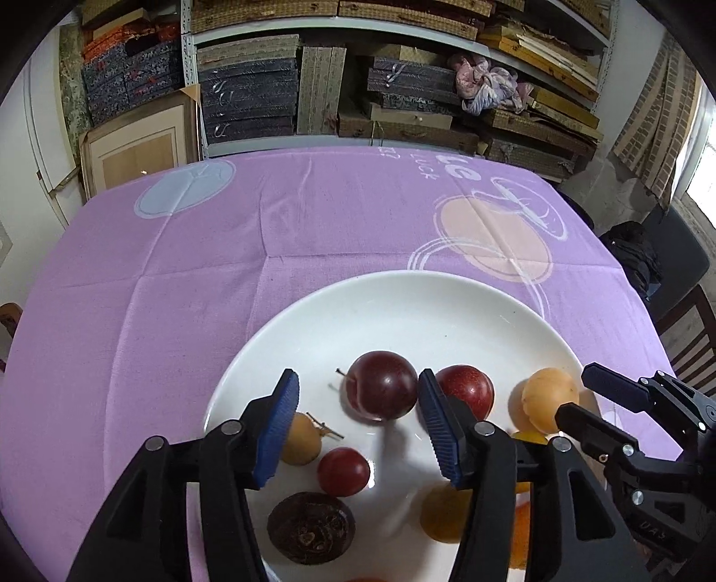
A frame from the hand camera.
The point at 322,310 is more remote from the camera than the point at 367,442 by 0.9 inches.
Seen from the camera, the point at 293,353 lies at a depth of 6.3 inches.
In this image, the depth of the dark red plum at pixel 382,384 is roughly 5.1 inches.
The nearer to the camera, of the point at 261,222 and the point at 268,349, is the point at 268,349.
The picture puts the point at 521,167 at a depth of 40.0 inches.
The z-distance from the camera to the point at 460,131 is 38.6 inches.
